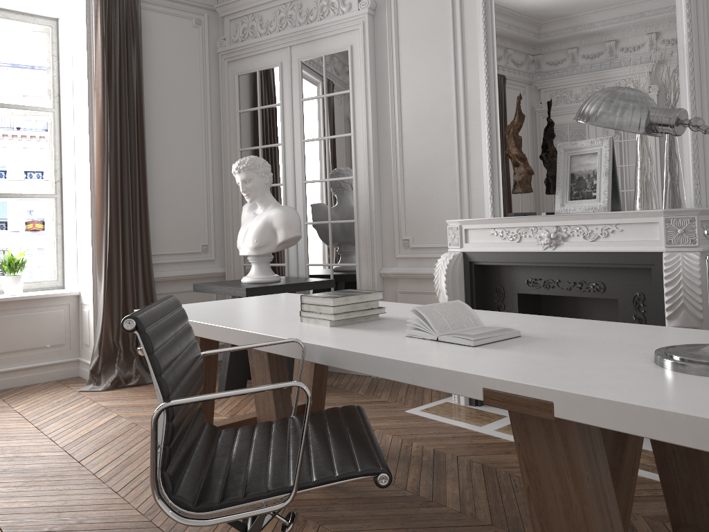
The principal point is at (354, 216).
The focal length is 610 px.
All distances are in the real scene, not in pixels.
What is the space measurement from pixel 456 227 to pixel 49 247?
5.96 m

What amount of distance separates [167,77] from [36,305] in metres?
2.12

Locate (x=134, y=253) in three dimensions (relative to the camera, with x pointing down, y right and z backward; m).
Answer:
(0.30, -1.73, -4.82)

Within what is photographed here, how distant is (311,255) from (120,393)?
1.72 meters

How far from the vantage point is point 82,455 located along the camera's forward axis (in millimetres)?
3117

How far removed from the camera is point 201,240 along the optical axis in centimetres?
536

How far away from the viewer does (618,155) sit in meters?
3.42

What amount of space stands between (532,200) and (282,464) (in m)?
2.78

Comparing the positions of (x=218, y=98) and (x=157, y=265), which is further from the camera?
(x=218, y=98)

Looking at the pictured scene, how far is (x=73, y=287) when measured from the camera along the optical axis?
5.06m

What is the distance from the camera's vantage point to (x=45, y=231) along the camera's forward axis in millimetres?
7704

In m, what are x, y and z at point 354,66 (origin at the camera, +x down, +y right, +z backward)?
(-1.15, 0.00, -4.68)

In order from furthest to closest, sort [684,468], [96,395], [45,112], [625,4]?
[45,112] > [96,395] > [625,4] > [684,468]

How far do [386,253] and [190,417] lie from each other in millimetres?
3084

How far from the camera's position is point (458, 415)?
355cm

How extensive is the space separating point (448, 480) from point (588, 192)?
180 centimetres

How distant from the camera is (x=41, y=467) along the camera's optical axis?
298cm

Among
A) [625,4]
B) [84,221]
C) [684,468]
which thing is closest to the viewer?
[684,468]

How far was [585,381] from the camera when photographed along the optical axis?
1.31 metres

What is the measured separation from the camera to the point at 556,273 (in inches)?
135

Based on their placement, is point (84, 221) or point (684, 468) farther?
point (84, 221)

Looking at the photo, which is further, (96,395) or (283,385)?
(96,395)

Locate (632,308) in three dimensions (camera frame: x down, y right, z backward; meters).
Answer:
(0.47, 1.41, -3.11)
